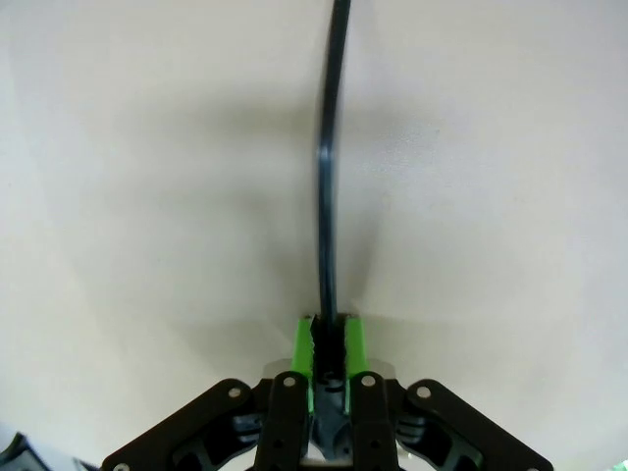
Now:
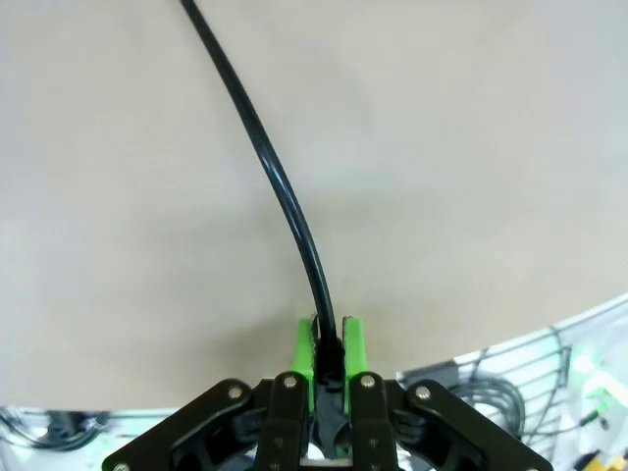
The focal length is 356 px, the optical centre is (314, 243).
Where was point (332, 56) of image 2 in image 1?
out of view
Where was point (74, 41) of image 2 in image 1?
[507, 164]
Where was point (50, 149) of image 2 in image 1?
[436, 309]
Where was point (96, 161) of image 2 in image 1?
[494, 342]
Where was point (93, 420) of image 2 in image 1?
hidden
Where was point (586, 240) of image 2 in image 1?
out of view
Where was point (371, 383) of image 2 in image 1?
on the gripper
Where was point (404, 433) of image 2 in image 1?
on the gripper
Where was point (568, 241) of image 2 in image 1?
out of view
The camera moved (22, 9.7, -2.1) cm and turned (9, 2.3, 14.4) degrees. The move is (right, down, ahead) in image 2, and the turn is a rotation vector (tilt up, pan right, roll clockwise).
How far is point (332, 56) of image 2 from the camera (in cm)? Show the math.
Same point in image 1: out of view, so can't triangulate
Depth ≈ 17.2 cm
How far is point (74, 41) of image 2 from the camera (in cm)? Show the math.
Same point in image 1: (507, 164)
Lens distortion: too large to triangulate
Depth ≈ 16.1 cm
